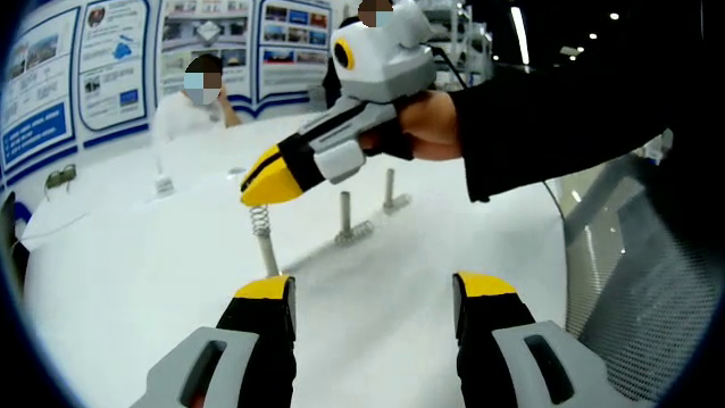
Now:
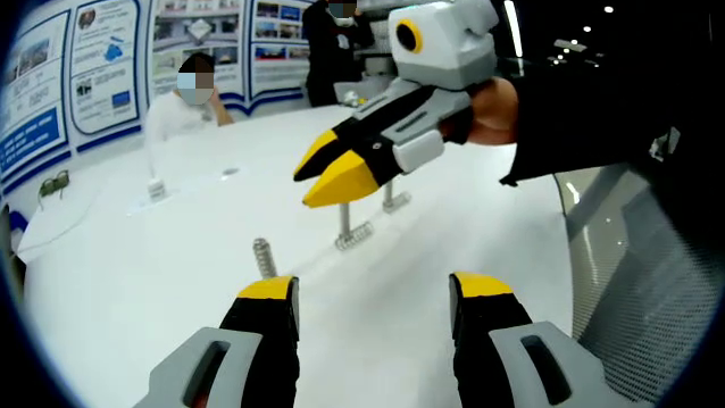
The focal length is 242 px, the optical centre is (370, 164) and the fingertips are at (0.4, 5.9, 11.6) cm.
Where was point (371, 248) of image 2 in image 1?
[371, 245]
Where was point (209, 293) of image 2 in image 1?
[212, 287]
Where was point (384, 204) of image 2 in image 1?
[385, 204]
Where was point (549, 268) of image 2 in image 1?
[543, 268]
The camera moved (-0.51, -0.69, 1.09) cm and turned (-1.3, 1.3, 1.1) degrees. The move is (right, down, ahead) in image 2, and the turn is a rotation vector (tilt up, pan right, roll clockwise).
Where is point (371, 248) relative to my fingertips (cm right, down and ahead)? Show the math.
In image 1: (371, 245)
Lens distortion: small
Without the rotation = (371, 245) rotated by (1.3, -1.3, -1.1) degrees = (367, 239)
Shift in y = 239 − 248 = -9 px, too small to triangulate
Depth ≈ 26.0 cm
Right of the camera ≈ 0.1 cm
Down from the camera ≈ 9.5 cm
Offset = (right, down, depth) − fingertips = (0.1, 9.5, 26.0) − (0.4, 5.9, 11.6) = (-0.3, 3.6, 14.4) cm
Between the fingers? no
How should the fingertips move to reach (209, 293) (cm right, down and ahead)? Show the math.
In image 1: (212, 287)
Lens distortion: too large to triangulate
Depth ≈ 17.1 cm
Right of the camera ≈ -15.6 cm
Down from the camera ≈ 12.6 cm
Offset = (right, down, depth) − fingertips = (-15.6, 12.6, 17.1) − (0.4, 5.9, 11.6) = (-16.0, 6.7, 5.5) cm
Between the fingers? no
